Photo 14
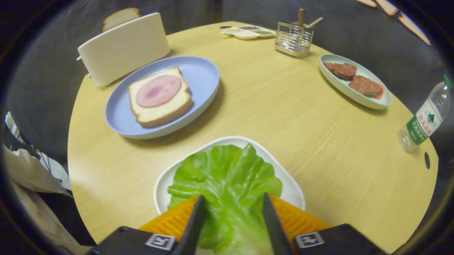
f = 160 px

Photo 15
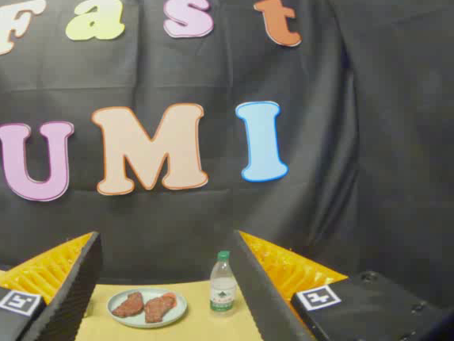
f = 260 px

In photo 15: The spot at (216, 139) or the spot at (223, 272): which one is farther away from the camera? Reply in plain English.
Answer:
Checking the spot at (216, 139) against the spot at (223, 272), the farther from the camera turns out to be the spot at (216, 139).
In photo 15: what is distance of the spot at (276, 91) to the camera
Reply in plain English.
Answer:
The picture puts the spot at (276, 91) at a depth of 34.6 in.
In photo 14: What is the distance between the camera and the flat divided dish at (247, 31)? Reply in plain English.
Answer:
Looking through the camera, the flat divided dish at (247, 31) is about 17.7 in away.
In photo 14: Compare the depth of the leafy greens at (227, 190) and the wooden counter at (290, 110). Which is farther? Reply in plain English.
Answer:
Of the two, the leafy greens at (227, 190) and the wooden counter at (290, 110), the farther is the wooden counter.
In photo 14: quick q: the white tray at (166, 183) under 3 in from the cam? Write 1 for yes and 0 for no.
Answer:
0
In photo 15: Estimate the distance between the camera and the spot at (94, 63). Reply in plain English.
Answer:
The distance between the camera and the spot at (94, 63) comes out to 26.8 in.
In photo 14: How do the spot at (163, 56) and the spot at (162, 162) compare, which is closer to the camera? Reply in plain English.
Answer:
Weighing the spot at (163, 56) against the spot at (162, 162) for camera distance, the nearer is the spot at (162, 162).
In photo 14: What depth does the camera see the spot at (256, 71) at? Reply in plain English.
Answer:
The depth of the spot at (256, 71) is 12.0 in.
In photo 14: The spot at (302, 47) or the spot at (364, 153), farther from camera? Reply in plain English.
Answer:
Of the spot at (302, 47) and the spot at (364, 153), the one sitting further away is the spot at (302, 47).
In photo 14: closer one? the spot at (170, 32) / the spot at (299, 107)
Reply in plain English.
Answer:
Of the spot at (170, 32) and the spot at (299, 107), the shallower in depth is the spot at (299, 107).
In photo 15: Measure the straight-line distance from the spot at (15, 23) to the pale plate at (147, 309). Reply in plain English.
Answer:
Taking depth into account, the spot at (15, 23) and the pale plate at (147, 309) are 46.3 in apart.
